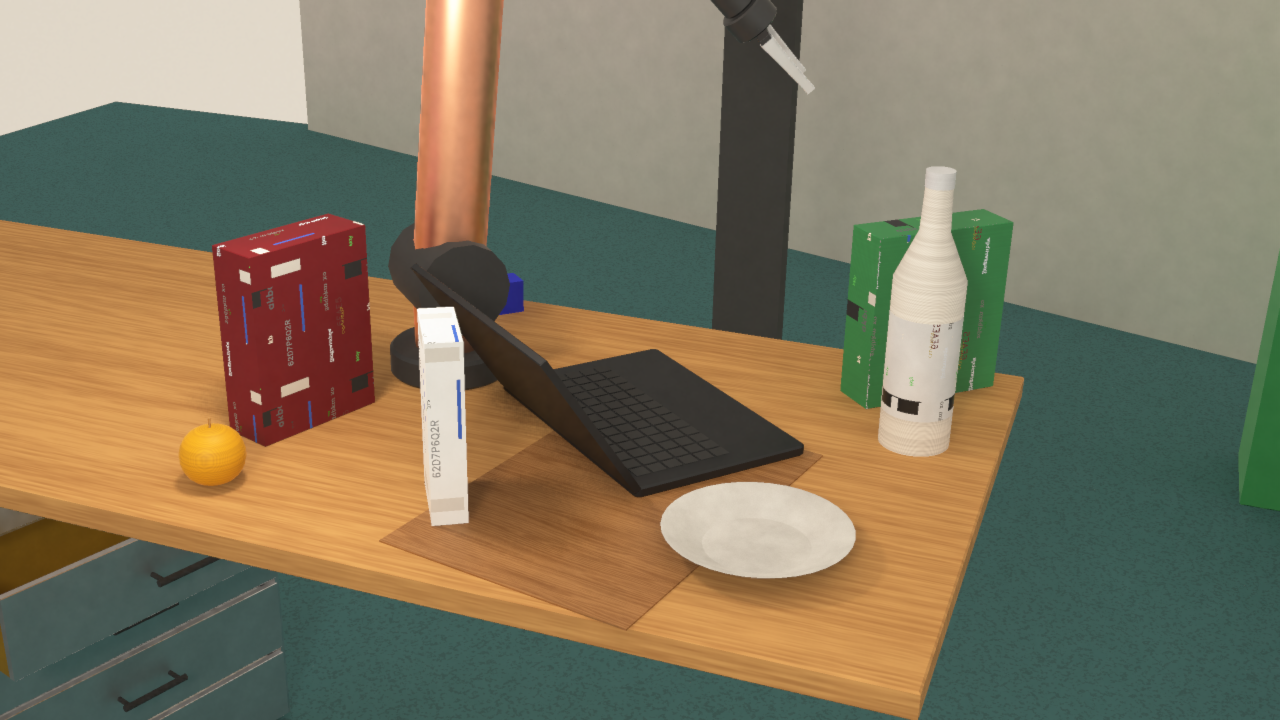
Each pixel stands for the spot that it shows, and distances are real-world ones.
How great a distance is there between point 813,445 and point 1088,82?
3.166 meters

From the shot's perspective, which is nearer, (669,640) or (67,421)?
(669,640)

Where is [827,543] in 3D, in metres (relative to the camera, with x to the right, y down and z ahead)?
(0.172, 0.169, 1.319)

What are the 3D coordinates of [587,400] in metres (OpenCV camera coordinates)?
(-0.058, 0.045, 1.596)

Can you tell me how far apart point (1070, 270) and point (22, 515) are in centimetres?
338.6

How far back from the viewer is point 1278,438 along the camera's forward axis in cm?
334.6

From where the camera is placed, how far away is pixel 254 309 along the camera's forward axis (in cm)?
144.7

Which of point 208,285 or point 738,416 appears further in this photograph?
point 208,285

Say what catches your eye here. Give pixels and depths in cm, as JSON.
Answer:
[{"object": "box", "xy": [443, 415], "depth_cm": 131.2}, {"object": "bottle", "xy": [924, 330], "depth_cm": 146.2}]

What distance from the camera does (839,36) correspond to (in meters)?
4.808

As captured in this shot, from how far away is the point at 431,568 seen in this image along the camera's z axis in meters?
1.287

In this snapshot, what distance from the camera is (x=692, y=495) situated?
4.515 feet

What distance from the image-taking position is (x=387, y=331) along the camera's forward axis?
1.815 m

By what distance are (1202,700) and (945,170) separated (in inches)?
66.92

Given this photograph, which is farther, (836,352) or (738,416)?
(836,352)

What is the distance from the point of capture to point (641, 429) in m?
1.530

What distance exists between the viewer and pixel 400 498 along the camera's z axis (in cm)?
140.8

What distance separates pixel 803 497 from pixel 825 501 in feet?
0.076
